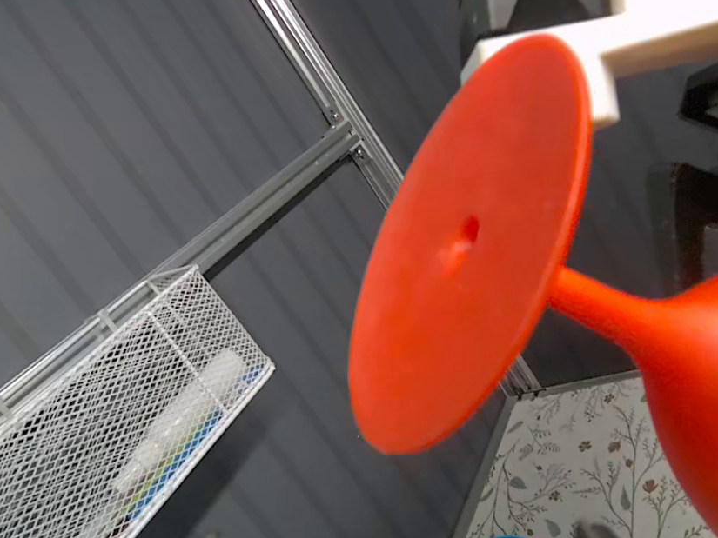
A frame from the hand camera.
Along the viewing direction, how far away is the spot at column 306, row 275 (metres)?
0.726 metres.

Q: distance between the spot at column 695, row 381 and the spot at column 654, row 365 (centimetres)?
0.8 centimetres.

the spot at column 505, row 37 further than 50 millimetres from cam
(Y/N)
Y.

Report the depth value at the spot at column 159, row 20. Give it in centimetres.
67.6 centimetres.

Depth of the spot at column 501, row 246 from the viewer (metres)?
0.098 metres.

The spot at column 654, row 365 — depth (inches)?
4.6 inches.

